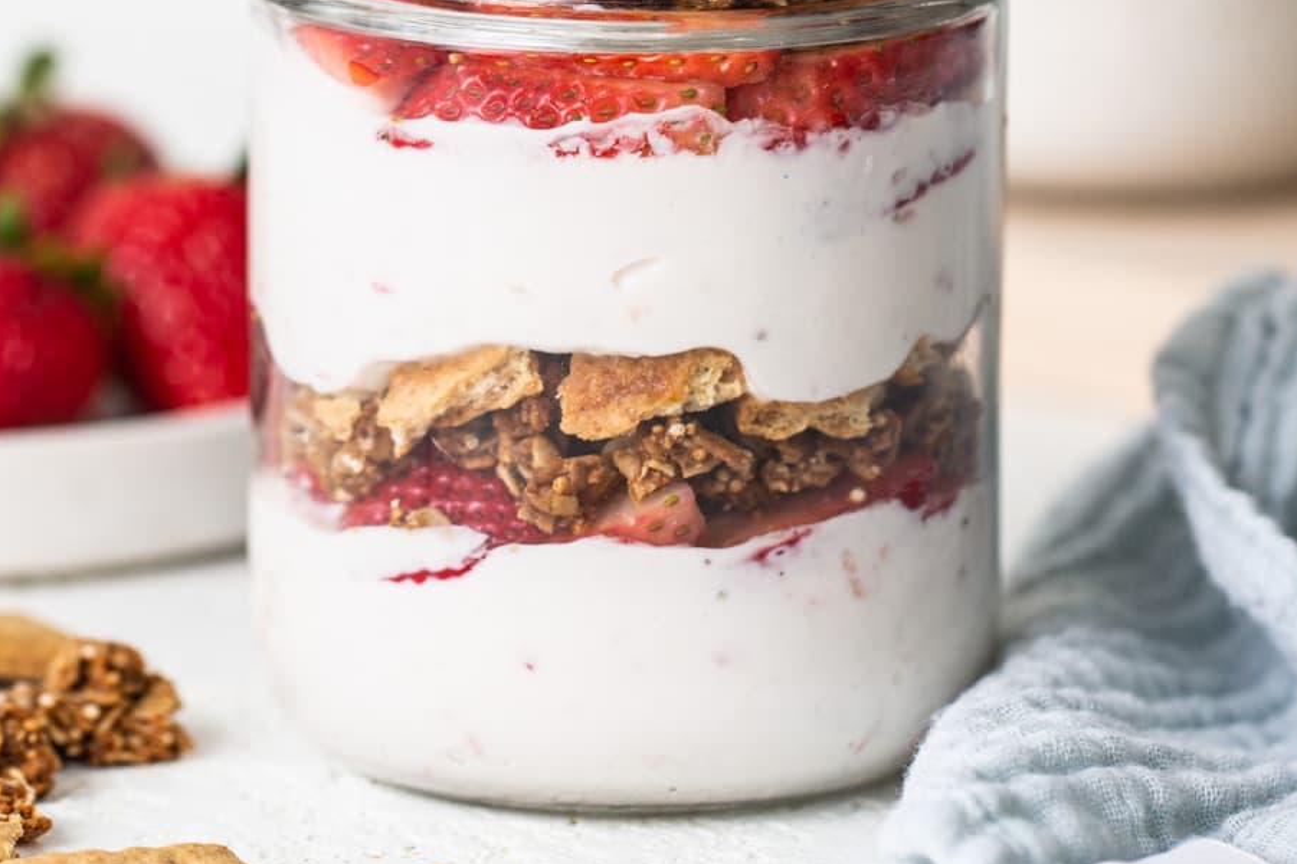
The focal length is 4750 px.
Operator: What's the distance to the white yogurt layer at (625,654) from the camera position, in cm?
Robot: approx. 49.4cm
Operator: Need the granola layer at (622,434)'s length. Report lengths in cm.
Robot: approx. 7.4cm
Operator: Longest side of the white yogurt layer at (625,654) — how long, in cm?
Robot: approx. 7.6cm
